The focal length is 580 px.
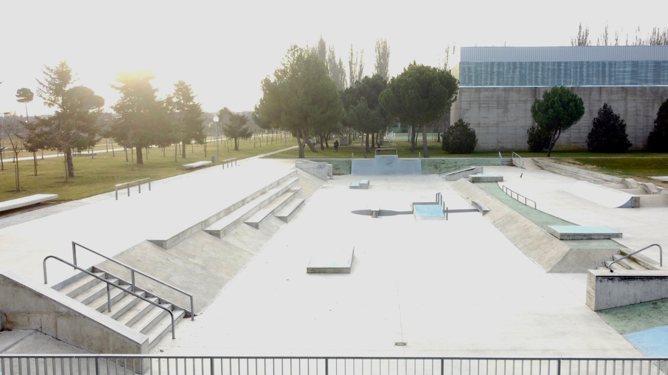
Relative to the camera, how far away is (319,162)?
1709 inches

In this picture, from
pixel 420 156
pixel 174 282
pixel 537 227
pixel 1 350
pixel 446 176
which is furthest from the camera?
pixel 420 156

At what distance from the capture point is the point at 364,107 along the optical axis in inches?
2195

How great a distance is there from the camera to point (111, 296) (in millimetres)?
11000

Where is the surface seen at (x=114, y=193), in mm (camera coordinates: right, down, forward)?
(-9477, 274, 25807)

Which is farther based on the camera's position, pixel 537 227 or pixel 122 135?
pixel 122 135

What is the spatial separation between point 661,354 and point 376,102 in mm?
54317

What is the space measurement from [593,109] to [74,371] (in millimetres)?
54497

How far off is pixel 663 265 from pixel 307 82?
3991 cm

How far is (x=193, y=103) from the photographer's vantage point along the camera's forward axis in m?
57.3

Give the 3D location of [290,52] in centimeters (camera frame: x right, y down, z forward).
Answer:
(-385, -1216, 5276)

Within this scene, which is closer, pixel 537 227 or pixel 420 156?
pixel 537 227

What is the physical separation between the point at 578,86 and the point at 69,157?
147ft

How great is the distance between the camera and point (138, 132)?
138ft

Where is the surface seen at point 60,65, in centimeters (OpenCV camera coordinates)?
(-1627, -731, 3581)

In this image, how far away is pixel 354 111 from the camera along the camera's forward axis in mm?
56117

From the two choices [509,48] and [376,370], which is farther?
[509,48]

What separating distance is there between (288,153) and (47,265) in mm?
45658

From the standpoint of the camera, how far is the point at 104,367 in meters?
8.97

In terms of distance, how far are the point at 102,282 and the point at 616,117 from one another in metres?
50.3

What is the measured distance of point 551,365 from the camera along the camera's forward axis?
950cm

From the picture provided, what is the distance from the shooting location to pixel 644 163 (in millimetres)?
43156

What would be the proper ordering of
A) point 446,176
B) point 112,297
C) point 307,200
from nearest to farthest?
point 112,297, point 307,200, point 446,176
